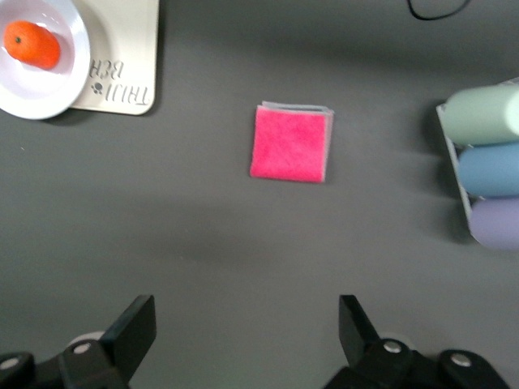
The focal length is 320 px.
Is the pink cloth's width bigger than 0.16 m? Format: JSON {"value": false}
